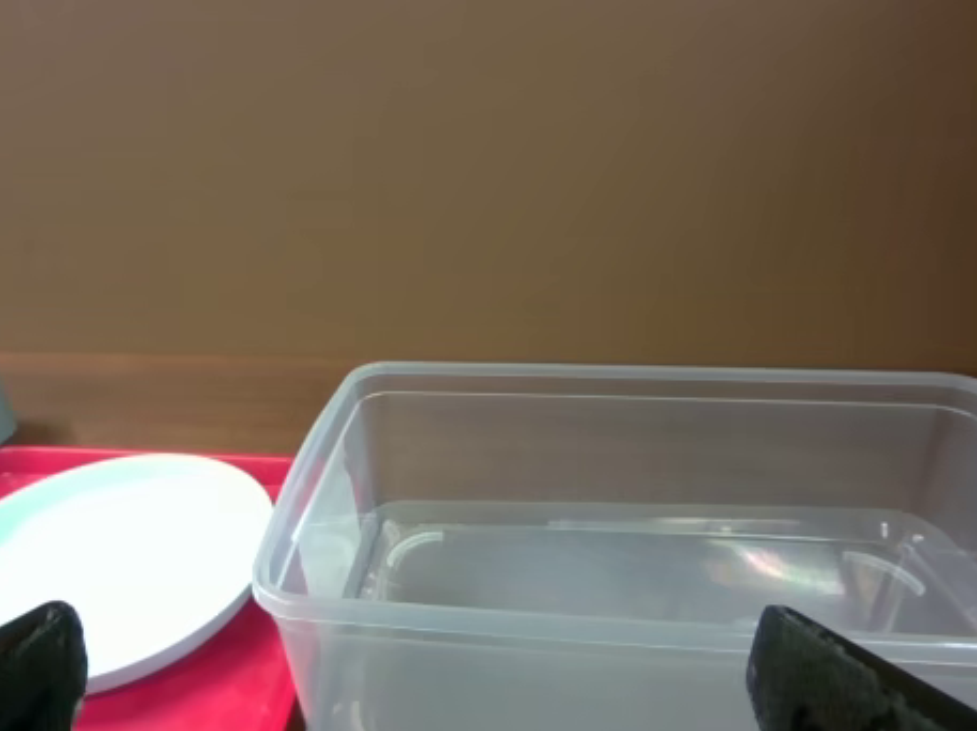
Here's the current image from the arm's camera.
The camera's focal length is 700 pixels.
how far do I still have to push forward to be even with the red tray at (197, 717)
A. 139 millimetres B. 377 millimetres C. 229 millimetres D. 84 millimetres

A

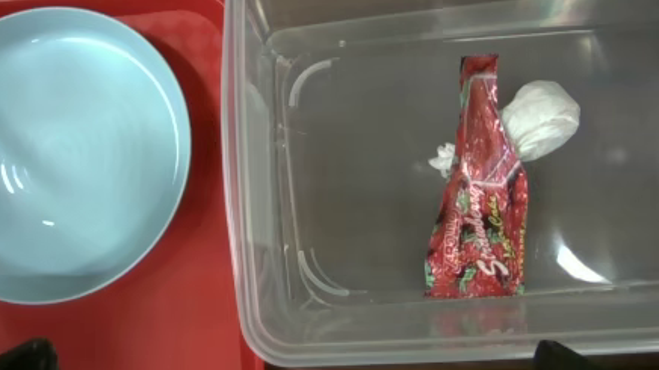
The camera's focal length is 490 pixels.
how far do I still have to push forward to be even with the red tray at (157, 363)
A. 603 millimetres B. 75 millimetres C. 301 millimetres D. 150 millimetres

D

